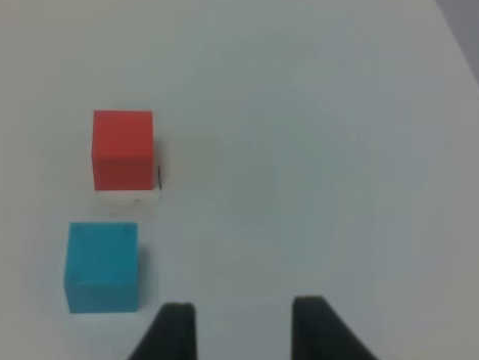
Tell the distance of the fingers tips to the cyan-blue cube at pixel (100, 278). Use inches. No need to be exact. 10 inches
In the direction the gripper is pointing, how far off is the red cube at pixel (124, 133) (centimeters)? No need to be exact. 30 centimeters
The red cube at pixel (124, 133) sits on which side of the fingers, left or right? Left
